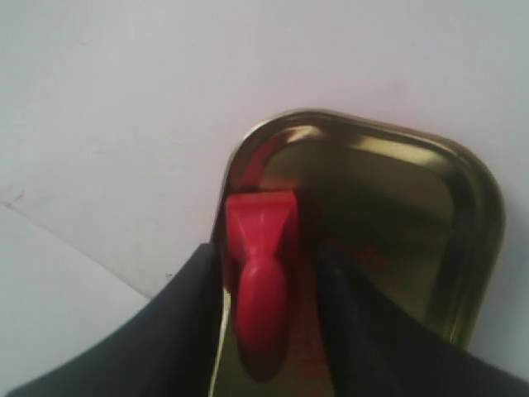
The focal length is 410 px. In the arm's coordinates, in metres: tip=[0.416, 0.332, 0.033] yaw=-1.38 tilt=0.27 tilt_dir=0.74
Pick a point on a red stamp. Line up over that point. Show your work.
Red stamp: at (260, 247)
Where the gripper would land: (269, 294)
Offset right in the image ≈ 0.000 m
Offset up in the image ≈ 0.019 m
Image right, in the arm's axes = (cos(yaw), sin(yaw)) = (cos(-1.38), sin(-1.38)) = (0.190, -0.982)
Image up, in the arm's axes = (-sin(yaw), cos(yaw)) = (0.982, 0.190)
Move = offset right × image right + offset up × image up = 0.000 × (0.190, -0.982) + 0.019 × (0.982, 0.190) = (0.019, 0.004) m
New position = tip + move = (0.416, 0.332) + (0.019, 0.004) = (0.435, 0.336) m
Distance to move = √(0.019² + 0.004²) = 0.019 m
Already lined up (within 0.02 m)? 0.019 < 0.02, so yes
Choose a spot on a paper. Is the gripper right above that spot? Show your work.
Paper: at (58, 314)
Where the gripper would land: (269, 294)
Offset right in the image ≈ -0.078 m
Offset up in the image ≈ -0.021 m
Image right, in the arm's axes = (cos(yaw), sin(yaw)) = (cos(-1.38), sin(-1.38)) = (0.190, -0.982)
Image up, in the arm's axes = (-sin(yaw), cos(yaw)) = (0.982, 0.190)
Move = offset right × image right + offset up × image up = -0.078 × (0.190, -0.982) + (-0.021) × (0.982, 0.190) = (-0.035, 0.073) m
New position = tip + move = (0.416, 0.332) + (-0.035, 0.073) = (0.381, 0.405) m
Distance to move = √((-0.035)² + 0.073²) = 0.081 m
Lined up (within 0.02 m)? 0.081 ≥ 0.02, so no
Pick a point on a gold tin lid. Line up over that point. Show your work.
Gold tin lid: at (397, 189)
Where the gripper would land: (269, 294)
Offset right in the image ≈ 0.037 m
Offset up in the image ≈ 0.030 m
Image right, in the arm's axes = (cos(yaw), sin(yaw)) = (cos(-1.38), sin(-1.38)) = (0.190, -0.982)
Image up, in the arm's axes = (-sin(yaw), cos(yaw)) = (0.982, 0.190)
Move = offset right × image right + offset up × image up = 0.037 × (0.190, -0.982) + 0.030 × (0.982, 0.190) = (0.036, -0.031) m
New position = tip + move = (0.416, 0.332) + (0.036, -0.031) = (0.452, 0.301) m
Distance to move = √(0.036² + (-0.031)²) = 0.048 m
Already lined up (within 0.02 m)? 0.048 ≥ 0.02, so no
